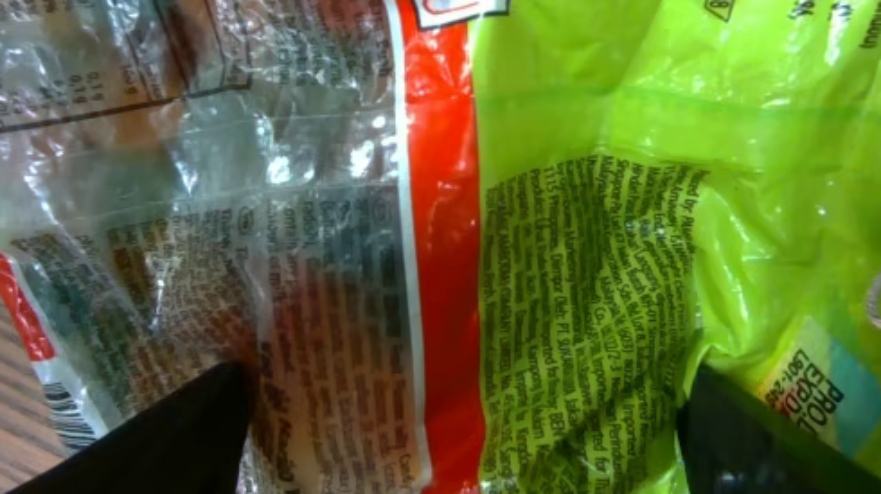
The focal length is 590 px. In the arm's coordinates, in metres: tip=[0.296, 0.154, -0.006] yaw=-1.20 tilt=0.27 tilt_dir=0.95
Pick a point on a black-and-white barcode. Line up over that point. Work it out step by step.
Black-and-white barcode: pixel (67, 421)
Spot straight below the gripper: (462, 391)
Gap right in the picture: about -0.063 m
Gap up in the picture: about -0.005 m
Picture right, in the arm's axes = (cos(yaw), sin(yaw)) = (cos(-1.20), sin(-1.20)) = (0.362, -0.932)
Picture up, in the arm's axes = (-sin(yaw), cos(yaw)) = (0.932, 0.362)
Move = gap right * picture right + gap up * picture up = -0.063 * (0.362, -0.932) + (-0.005) * (0.932, 0.362) = (-0.027, 0.057) m
Goal = tip + move = (0.296, 0.154) + (-0.027, 0.057) = (0.269, 0.211) m
Length of the move = sqrt((-0.027)^2 + 0.057^2) = 0.063 m
Lined up before the move (within 0.02 m)? 0.063 >= 0.02, so no
